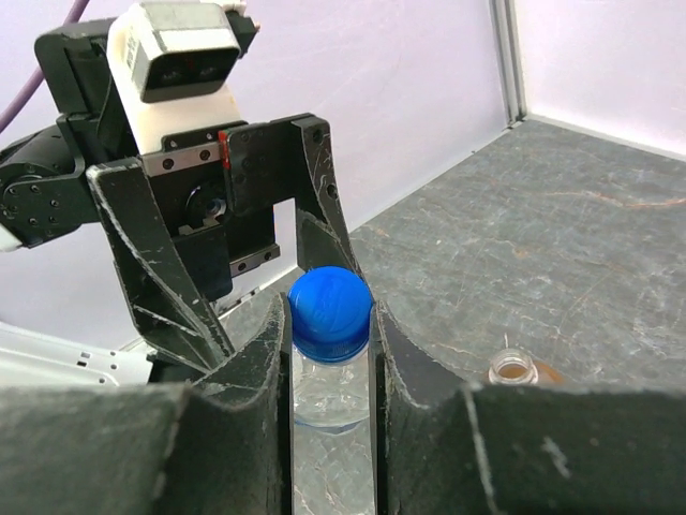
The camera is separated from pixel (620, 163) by 0.63 m.
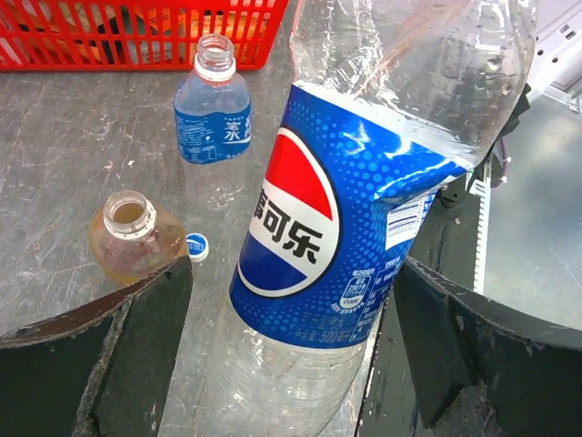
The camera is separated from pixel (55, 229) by 0.38 m.
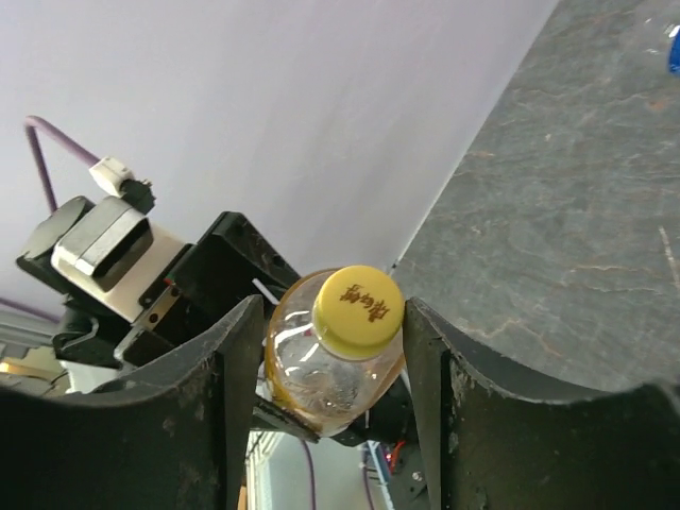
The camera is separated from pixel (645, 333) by 0.35 m.
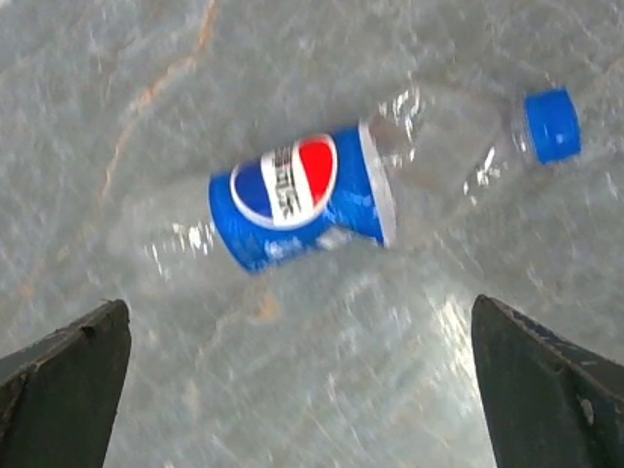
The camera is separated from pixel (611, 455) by 0.08 m.
